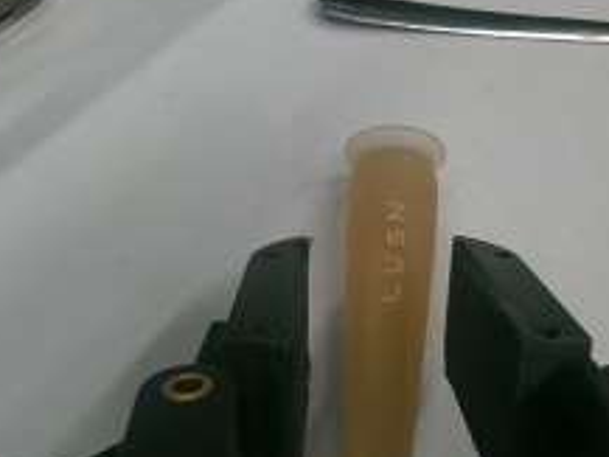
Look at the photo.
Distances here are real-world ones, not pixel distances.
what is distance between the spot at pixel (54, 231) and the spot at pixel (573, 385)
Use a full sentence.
The spot at pixel (573, 385) lies at a distance from the spot at pixel (54, 231) of about 0.105 metres.

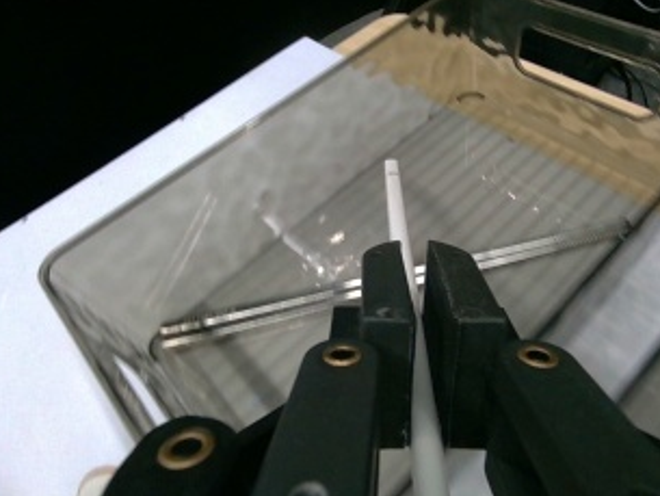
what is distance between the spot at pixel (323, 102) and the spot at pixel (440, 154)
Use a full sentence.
The spot at pixel (440, 154) lies at a distance from the spot at pixel (323, 102) of about 0.085 metres.

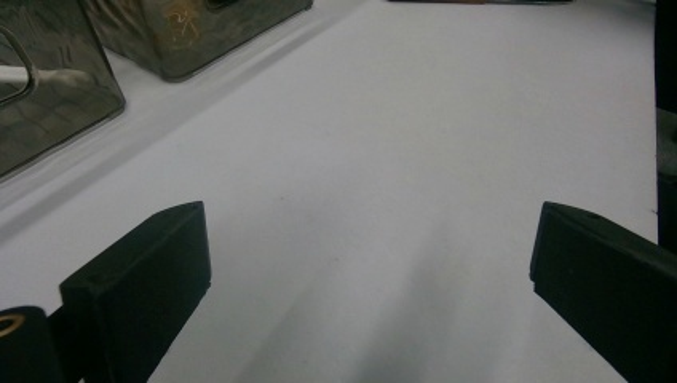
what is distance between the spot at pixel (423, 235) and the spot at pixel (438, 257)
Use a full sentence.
The spot at pixel (438, 257) lies at a distance from the spot at pixel (423, 235) of about 0.012 metres.

